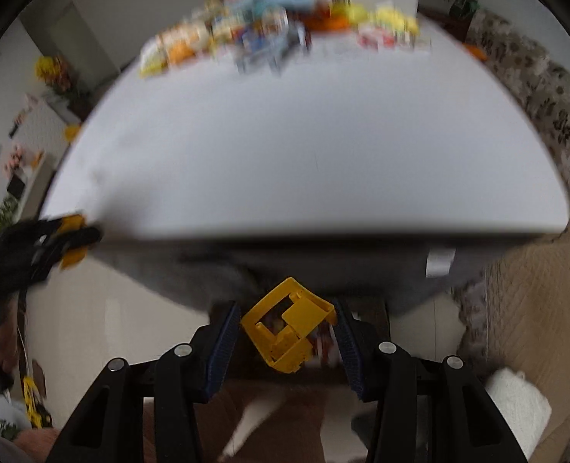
Q: Would you say point (96, 229) or point (257, 71) is farther from the camera?
A: Point (257, 71) is further away.
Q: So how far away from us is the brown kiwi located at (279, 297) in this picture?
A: This photo doesn't show any brown kiwi.
Q: Does this frame include the white table? Answer yes or no.
A: Yes
